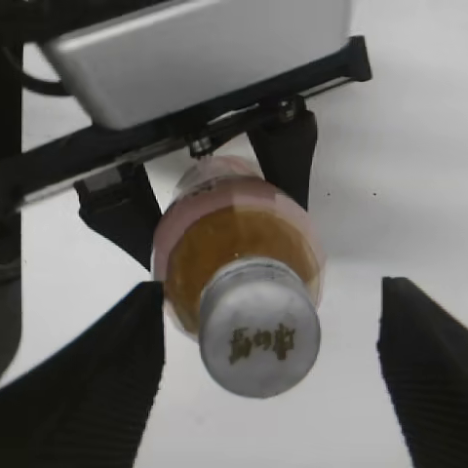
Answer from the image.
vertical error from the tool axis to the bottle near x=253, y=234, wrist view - 1.2 centimetres up
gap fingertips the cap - 2.2 centimetres
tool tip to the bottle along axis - 2.3 centimetres
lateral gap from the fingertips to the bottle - 0.6 centimetres to the left
